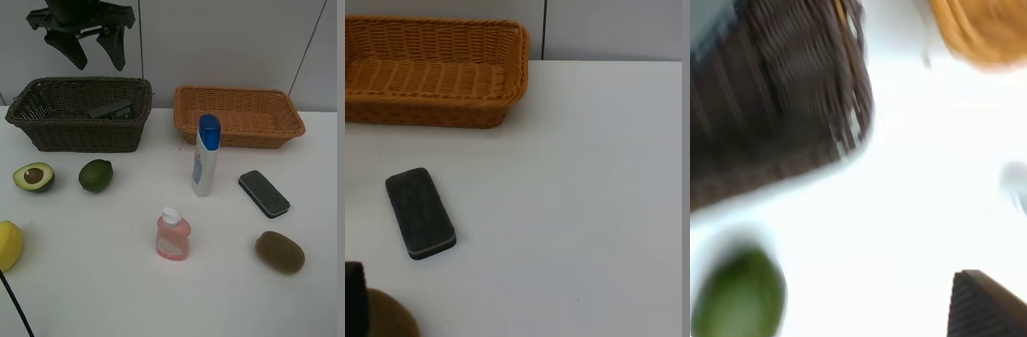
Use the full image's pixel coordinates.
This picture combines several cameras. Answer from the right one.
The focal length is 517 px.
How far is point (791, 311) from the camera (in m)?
0.35
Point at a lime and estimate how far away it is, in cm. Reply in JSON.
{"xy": [738, 303], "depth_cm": 30.9}
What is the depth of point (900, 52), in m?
0.35
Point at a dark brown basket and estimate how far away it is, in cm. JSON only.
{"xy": [797, 80], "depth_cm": 30.0}
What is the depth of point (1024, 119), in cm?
36.3
